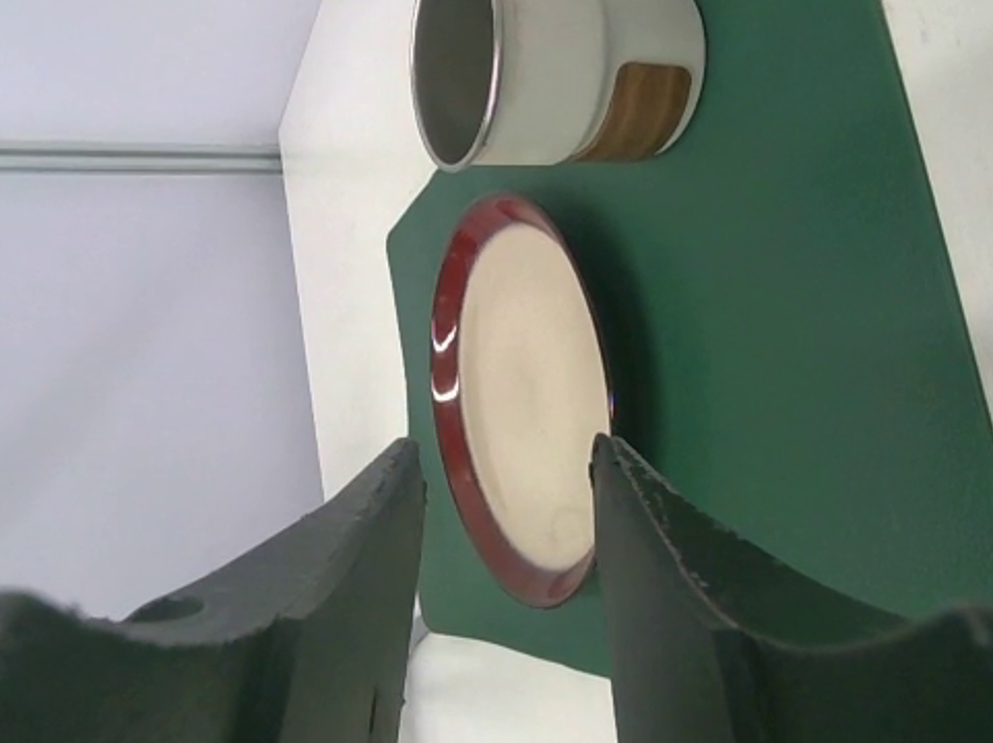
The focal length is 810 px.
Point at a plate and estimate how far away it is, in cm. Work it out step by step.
Location: (521, 389)
Edge pixels: (487, 198), (555, 604)
Apparent span = sqrt((555 - 487)^2 + (604 - 198)^2) = 412 px
Physical span ≈ 19.5 cm
Depth = focal length * physical span / apparent span = 810 * 19.5 / 412 = 38.3 cm
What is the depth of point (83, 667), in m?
0.039
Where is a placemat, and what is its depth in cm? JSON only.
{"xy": [769, 275], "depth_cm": 25.9}
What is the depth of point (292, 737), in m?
0.063
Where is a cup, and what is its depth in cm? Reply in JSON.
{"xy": [552, 56], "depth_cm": 24.4}
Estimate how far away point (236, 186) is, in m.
1.027
